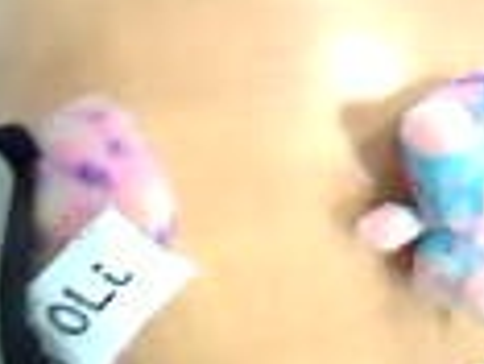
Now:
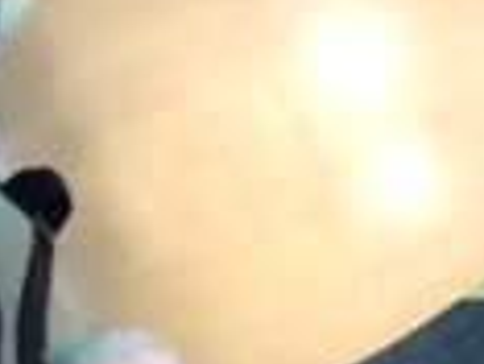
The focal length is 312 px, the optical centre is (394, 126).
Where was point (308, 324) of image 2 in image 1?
[448, 359]
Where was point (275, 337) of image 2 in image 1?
out of view
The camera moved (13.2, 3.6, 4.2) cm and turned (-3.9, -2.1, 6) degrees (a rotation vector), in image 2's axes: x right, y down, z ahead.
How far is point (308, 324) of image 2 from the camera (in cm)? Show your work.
In image 1: (448, 359)
Lens distortion: too large to triangulate
Depth ≈ 18.7 cm
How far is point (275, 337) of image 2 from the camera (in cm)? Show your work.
In image 1: out of view, so can't triangulate
Depth ≈ 17.7 cm
